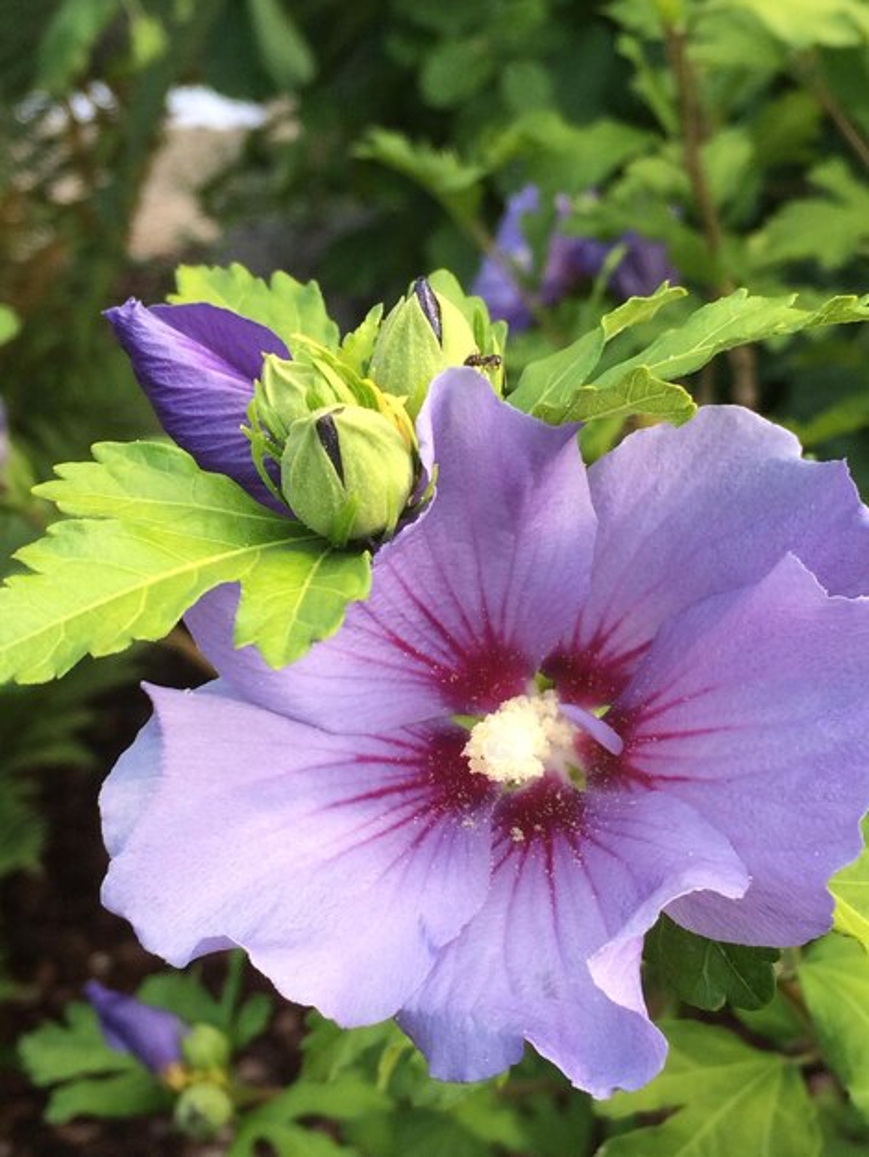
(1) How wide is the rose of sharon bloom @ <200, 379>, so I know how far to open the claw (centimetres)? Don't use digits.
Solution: two centimetres
